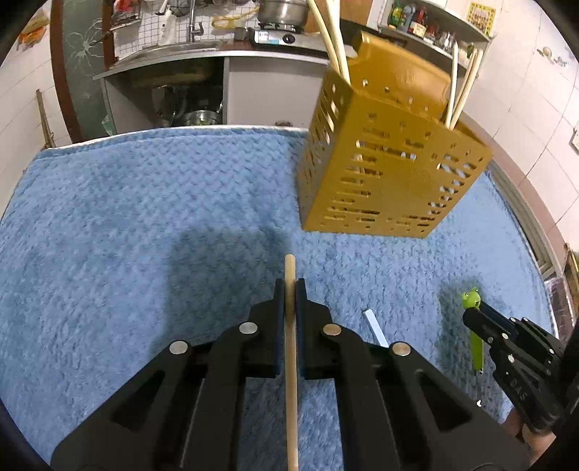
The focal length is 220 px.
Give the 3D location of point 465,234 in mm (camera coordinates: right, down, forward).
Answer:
(254, 6, 249)

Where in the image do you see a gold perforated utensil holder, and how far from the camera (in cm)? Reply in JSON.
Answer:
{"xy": [391, 159], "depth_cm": 13.7}

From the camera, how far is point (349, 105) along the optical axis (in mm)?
107

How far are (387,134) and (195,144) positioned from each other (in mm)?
221

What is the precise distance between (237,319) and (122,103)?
1.21 m

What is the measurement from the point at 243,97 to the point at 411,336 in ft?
3.53

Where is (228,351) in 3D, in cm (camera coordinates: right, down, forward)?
(-1.9, 3.8, 6.1)

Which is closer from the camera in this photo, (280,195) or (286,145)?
(280,195)

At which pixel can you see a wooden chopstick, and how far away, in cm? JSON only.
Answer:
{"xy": [290, 348], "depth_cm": 10.7}

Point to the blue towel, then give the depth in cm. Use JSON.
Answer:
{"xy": [144, 217], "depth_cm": 17.5}

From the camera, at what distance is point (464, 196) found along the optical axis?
31.2 cm

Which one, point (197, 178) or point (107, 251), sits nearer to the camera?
point (107, 251)

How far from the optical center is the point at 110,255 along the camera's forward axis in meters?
0.15

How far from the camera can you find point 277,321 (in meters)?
0.08

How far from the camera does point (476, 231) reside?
10.32 inches

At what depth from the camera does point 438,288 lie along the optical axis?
189 mm

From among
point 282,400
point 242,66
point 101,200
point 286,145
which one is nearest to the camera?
point 282,400

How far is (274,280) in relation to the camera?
16.7 centimetres

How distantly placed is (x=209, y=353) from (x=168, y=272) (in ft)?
0.36

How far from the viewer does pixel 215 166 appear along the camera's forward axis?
8.97 inches
